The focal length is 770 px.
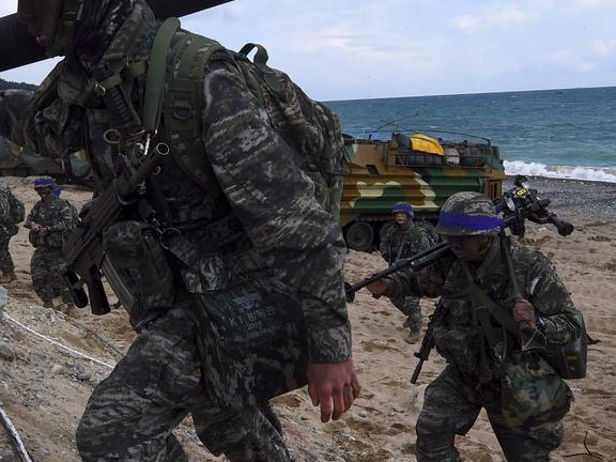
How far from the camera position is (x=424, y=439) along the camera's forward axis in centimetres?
461

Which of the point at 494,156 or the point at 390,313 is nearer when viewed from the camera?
the point at 390,313

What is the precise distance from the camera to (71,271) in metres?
2.93

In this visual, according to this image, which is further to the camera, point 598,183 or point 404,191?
point 598,183

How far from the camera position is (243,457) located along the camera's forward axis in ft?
9.43

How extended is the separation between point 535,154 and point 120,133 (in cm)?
4291

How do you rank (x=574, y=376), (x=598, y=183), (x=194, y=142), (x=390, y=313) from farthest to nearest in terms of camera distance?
(x=598, y=183)
(x=390, y=313)
(x=574, y=376)
(x=194, y=142)

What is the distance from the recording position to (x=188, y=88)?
7.35 feet

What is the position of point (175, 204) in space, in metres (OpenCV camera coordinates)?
(-0.41, -0.08, 2.46)

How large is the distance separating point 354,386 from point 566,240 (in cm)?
1516

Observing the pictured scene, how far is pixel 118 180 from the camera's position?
244 centimetres

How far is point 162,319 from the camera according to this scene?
2.53m

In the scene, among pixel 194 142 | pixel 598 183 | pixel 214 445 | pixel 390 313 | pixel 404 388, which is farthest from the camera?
pixel 598 183

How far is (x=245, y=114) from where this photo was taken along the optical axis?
2219 millimetres

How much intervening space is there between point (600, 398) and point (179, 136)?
654 cm

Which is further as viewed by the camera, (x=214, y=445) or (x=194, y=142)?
(x=214, y=445)

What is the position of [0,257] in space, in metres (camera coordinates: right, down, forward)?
(-4.28, 0.36, 11.16)

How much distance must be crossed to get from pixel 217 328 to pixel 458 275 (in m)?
2.58

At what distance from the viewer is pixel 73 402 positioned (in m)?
4.74

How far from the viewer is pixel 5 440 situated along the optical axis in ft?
11.3

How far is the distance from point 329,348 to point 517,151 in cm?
4478

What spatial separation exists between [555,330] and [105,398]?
8.95 feet

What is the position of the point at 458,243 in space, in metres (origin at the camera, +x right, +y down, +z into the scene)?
(0.89, 0.07, 4.53)
